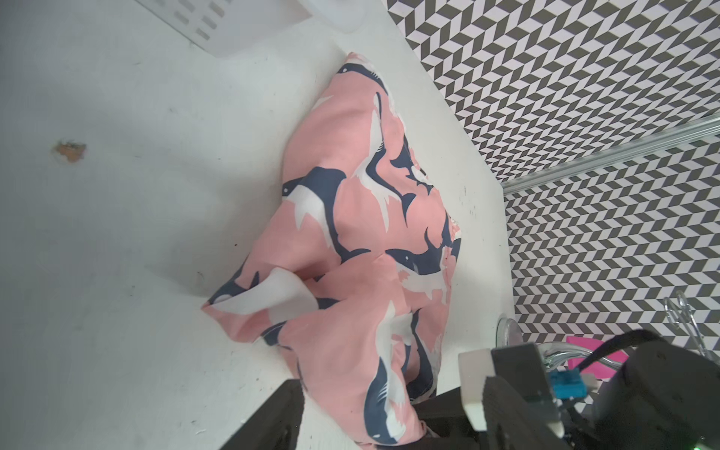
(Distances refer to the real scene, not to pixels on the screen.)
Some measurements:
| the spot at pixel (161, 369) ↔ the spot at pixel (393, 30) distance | 0.50 metres. |
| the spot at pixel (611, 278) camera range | 0.63 metres. |
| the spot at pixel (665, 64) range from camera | 0.47 metres. |
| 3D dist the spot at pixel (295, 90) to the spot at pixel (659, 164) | 0.88 metres. |
